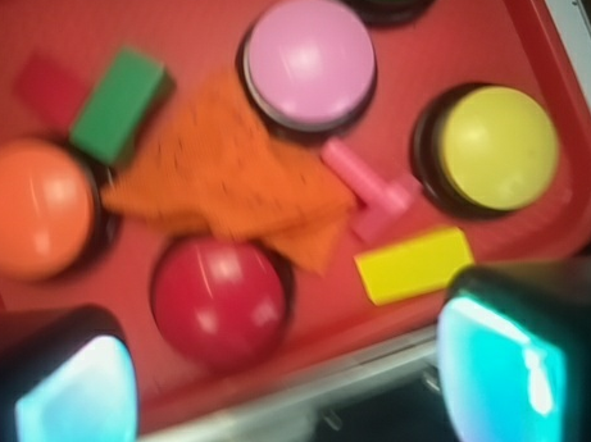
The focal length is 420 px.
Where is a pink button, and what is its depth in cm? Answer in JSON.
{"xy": [310, 63], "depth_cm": 23.0}
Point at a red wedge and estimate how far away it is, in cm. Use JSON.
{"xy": [49, 89], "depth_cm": 25.0}
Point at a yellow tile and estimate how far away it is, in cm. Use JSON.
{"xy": [413, 264], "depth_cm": 25.2}
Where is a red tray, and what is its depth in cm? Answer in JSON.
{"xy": [514, 22], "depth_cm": 27.5}
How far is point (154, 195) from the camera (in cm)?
23.4
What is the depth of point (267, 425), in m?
0.237
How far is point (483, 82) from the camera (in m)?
0.265
